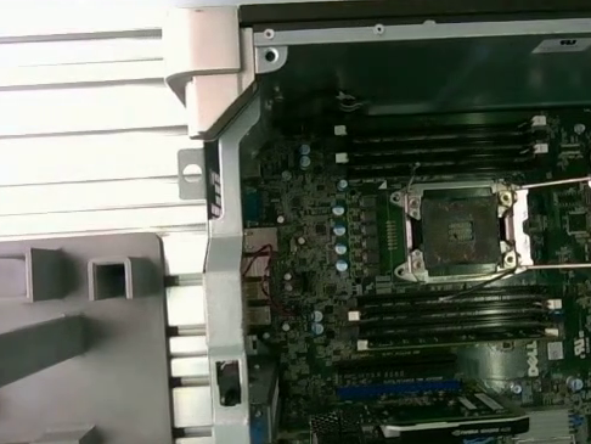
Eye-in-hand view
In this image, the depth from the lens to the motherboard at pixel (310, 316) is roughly 35.6 centimetres.
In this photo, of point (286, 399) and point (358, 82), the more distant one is point (286, 399).
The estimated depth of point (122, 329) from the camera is 37.4 centimetres.
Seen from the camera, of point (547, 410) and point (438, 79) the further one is point (547, 410).
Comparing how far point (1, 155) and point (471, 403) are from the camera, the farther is point (1, 155).
